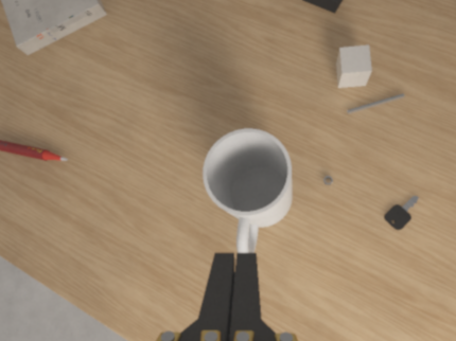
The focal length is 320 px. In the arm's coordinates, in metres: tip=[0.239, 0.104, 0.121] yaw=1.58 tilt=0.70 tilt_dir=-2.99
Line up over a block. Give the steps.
Block: at (353, 66)
Where the gripper would land if it went straight down: (267, 261)
Gap right in the image ~ 0.097 m
Gap up in the image ~ 0.212 m
Image right, in the arm's axes = (cos(yaw), sin(yaw)) = (cos(1.58), sin(1.58)) = (-0.009, 1.000)
Image up, in the arm's axes = (-sin(yaw), cos(yaw)) = (-1.000, -0.009)
Move = gap right * image right + gap up * image up = 0.097 * (-0.009, 1.000) + 0.212 * (-1.000, -0.009) = (-0.213, 0.095) m
Target = tip + move = (0.239, 0.104) + (-0.213, 0.095) = (0.026, 0.199) m
Length of the move = sqrt((-0.213)**2 + 0.095**2) = 0.233 m
Lined up to begin with (within 0.02 m)? 0.233 >= 0.02, so no
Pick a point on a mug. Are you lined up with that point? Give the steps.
Mug: at (249, 181)
Where the gripper would land if it went straight down: (267, 261)
Gap right in the image ~ -0.021 m
Gap up in the image ~ 0.090 m
Image right, in the arm's axes = (cos(yaw), sin(yaw)) = (cos(1.58), sin(1.58)) = (-0.009, 1.000)
Image up, in the arm's axes = (-sin(yaw), cos(yaw)) = (-1.000, -0.009)
Move = gap right * image right + gap up * image up = -0.021 * (-0.009, 1.000) + 0.090 * (-1.000, -0.009) = (-0.090, -0.022) m
Target = tip + move = (0.239, 0.104) + (-0.090, -0.022) = (0.149, 0.082) m
Length of the move = sqrt((-0.090)**2 + (-0.022)**2) = 0.093 m
Lined up (within 0.02 m)? 0.093 >= 0.02, so no
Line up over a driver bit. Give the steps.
Driver bit: at (375, 104)
Where the gripper would land if it went straight down: (267, 261)
Gap right in the image ~ 0.126 m
Gap up in the image ~ 0.179 m
Image right, in the arm's axes = (cos(yaw), sin(yaw)) = (cos(1.58), sin(1.58)) = (-0.009, 1.000)
Image up, in the arm's axes = (-sin(yaw), cos(yaw)) = (-1.000, -0.009)
Move = gap right * image right + gap up * image up = 0.126 * (-0.009, 1.000) + 0.179 * (-1.000, -0.009) = (-0.180, 0.124) m
Target = tip + move = (0.239, 0.104) + (-0.180, 0.124) = (0.059, 0.228) m
Length of the move = sqrt((-0.180)**2 + 0.124**2) = 0.219 m
Lined up to begin with (within 0.02 m)? 0.219 >= 0.02, so no
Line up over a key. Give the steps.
Key: at (400, 214)
Where the gripper would land if it went straight down: (267, 261)
Gap right in the image ~ 0.143 m
Gap up in the image ~ 0.051 m
Image right, in the arm's axes = (cos(yaw), sin(yaw)) = (cos(1.58), sin(1.58)) = (-0.009, 1.000)
Image up, in the arm's axes = (-sin(yaw), cos(yaw)) = (-1.000, -0.009)
Move = gap right * image right + gap up * image up = 0.143 * (-0.009, 1.000) + 0.051 * (-1.000, -0.009) = (-0.052, 0.143) m
Target = tip + move = (0.239, 0.104) + (-0.052, 0.143) = (0.187, 0.247) m
Length of the move = sqrt((-0.052)**2 + 0.143**2) = 0.152 m
Lined up to begin with (within 0.02 m)? 0.152 >= 0.02, so no
